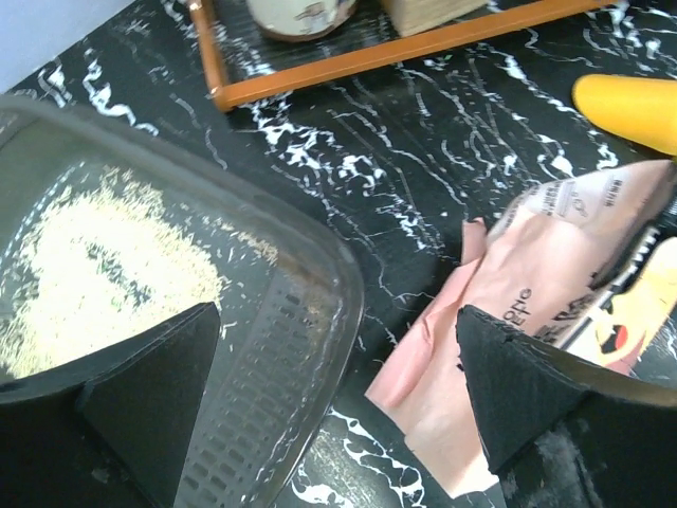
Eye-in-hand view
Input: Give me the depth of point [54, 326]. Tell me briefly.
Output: Judging by eye, point [54, 326] is 0.375 m from the camera.
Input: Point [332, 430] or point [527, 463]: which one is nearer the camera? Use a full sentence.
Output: Measured from the camera, the closer of point [332, 430] and point [527, 463] is point [527, 463].
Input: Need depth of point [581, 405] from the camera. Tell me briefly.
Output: Point [581, 405] is at a depth of 0.071 m.
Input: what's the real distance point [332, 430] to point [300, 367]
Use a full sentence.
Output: In the real scene, point [332, 430] and point [300, 367] are separated by 0.102 m, point to point.
